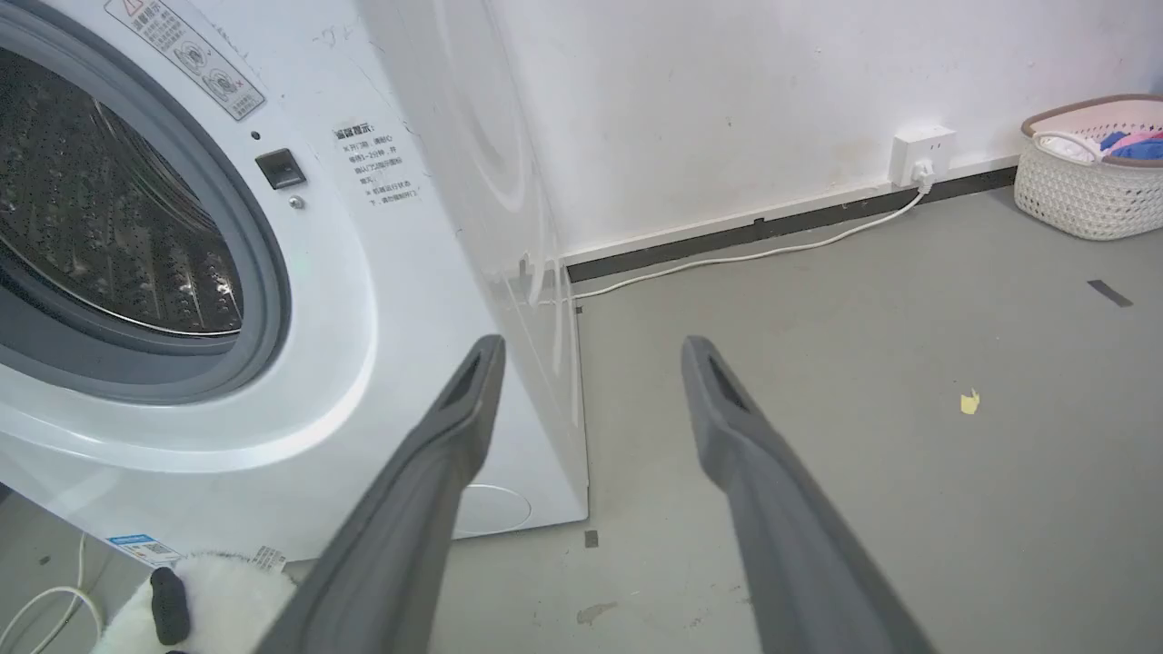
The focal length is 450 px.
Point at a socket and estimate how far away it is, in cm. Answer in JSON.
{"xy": [922, 142], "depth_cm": 82.3}
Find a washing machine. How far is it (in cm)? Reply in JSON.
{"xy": [276, 212], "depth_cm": 30.3}
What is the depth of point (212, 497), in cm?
48.2
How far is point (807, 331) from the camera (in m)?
0.735
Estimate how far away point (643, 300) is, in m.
0.894
